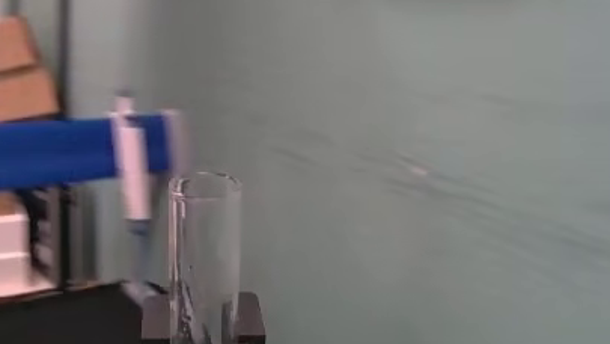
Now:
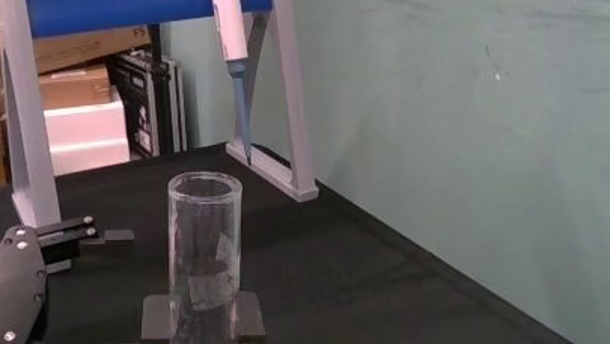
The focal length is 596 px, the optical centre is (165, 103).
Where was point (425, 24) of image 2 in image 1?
[305, 177]
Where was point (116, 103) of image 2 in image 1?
[21, 215]
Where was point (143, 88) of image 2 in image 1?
[48, 202]
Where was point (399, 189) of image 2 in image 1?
[282, 323]
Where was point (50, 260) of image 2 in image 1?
out of view
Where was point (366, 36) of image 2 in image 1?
[256, 180]
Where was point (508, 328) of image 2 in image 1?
out of view
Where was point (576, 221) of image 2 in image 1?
out of view
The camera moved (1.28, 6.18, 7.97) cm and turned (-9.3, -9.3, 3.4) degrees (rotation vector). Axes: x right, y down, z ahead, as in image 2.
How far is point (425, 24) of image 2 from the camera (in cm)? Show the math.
Same point in image 1: (305, 177)
Lens distortion: small
Corrected for the turn = (305, 177) rotated by (9.3, 9.3, -3.4) degrees = (413, 69)
Parallax in y = 69 - 24 = 45 px
Pixels from centre = 69 - 103 = -34 px
Depth = (focal length * move down - pixels from centre * move ahead) / parallax = (596 * 6.18 - (-34) * 7.97) / 45 = (3683.28 - (-270.98)) / 45 = 3954.26 / 45 = 87.9 cm
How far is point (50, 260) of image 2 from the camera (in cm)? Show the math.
Same point in image 1: out of view, so can't triangulate
Estimated depth ≈ 36.1 cm
